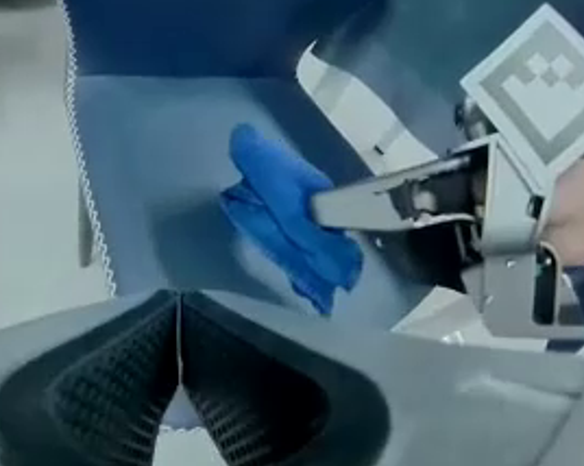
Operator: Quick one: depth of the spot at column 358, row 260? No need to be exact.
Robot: It's 24 centimeters away.
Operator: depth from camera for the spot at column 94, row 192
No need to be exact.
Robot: Depth: 26 centimeters.
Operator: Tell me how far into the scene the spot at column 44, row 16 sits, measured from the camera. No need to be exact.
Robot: I'd estimate 82 centimeters.
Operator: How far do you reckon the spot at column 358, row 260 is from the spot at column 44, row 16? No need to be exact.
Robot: Roughly 139 centimeters.
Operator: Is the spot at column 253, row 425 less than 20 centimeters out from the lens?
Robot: yes
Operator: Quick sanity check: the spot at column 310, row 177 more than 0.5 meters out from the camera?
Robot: no
